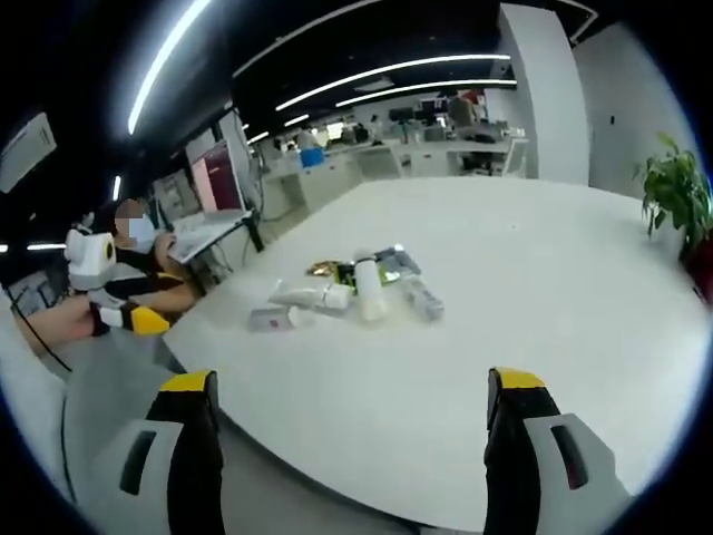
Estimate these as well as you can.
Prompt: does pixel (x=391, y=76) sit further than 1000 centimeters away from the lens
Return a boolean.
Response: false

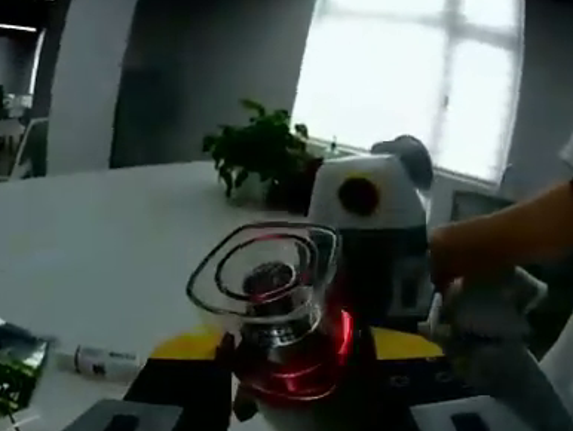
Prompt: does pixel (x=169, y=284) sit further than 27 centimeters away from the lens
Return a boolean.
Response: true

